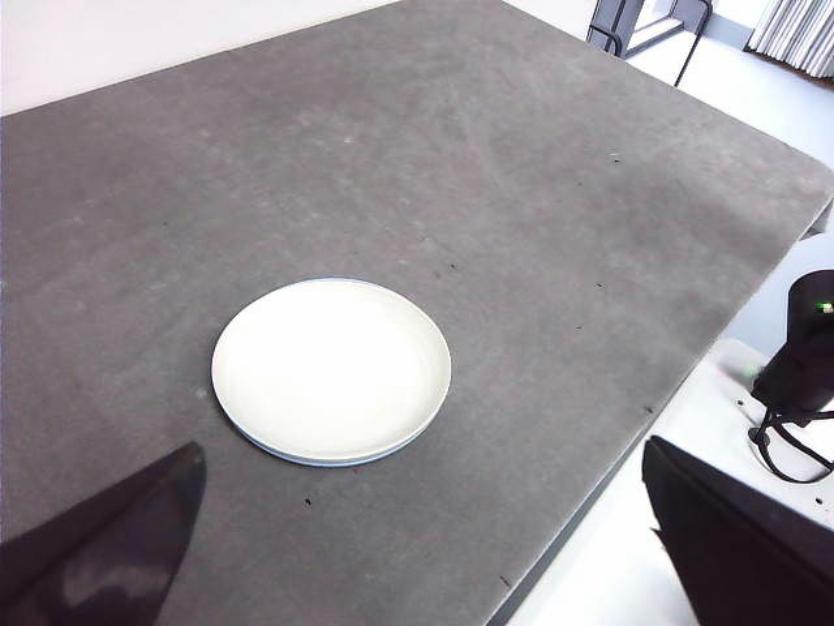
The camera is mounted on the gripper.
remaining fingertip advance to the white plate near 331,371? About 37.7 centimetres, forward only.
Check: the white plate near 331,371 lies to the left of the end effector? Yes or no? Yes.
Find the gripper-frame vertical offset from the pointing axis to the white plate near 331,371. Move 16.4 centimetres down.
